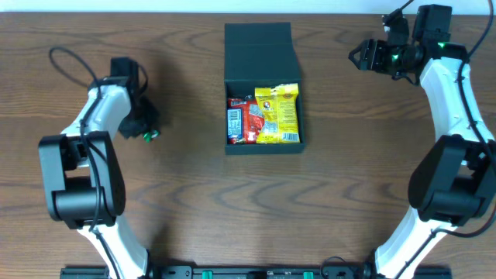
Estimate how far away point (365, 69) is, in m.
0.789
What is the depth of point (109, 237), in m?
0.556
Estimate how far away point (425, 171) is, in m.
0.511
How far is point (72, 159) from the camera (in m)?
0.520
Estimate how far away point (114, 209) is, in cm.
49.7
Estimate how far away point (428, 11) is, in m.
0.665
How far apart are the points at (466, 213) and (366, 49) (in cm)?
40.5
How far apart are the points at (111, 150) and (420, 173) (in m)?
0.455
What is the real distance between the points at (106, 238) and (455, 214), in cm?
52.6
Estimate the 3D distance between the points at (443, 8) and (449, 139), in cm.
30.7
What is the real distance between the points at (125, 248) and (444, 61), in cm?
61.8
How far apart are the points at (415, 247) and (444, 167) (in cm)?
18.1
